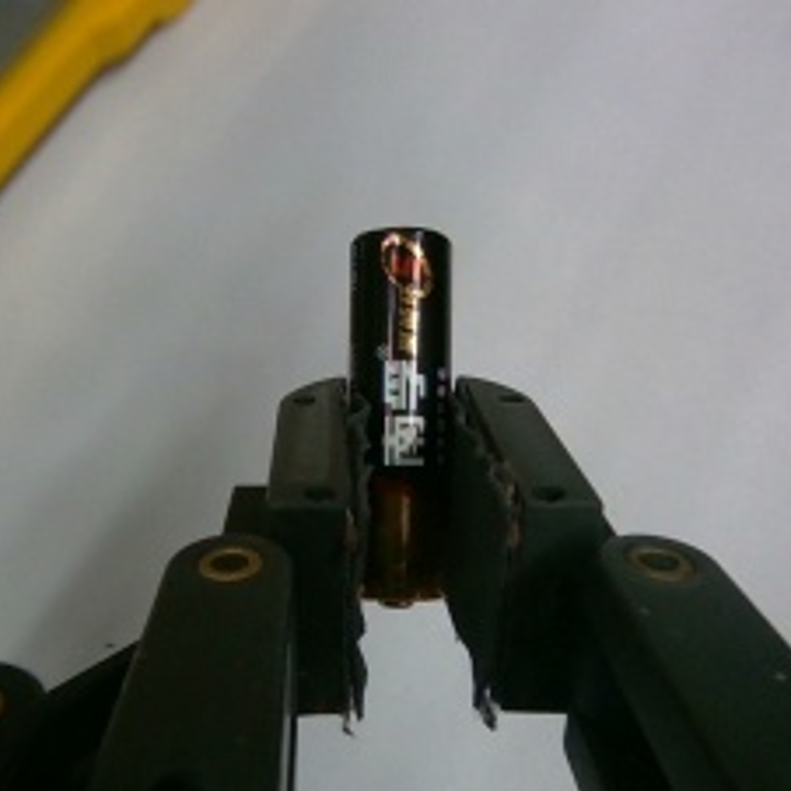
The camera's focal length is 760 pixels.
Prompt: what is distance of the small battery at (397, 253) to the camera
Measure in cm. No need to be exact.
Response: 9

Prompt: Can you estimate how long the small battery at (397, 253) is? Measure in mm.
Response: 44

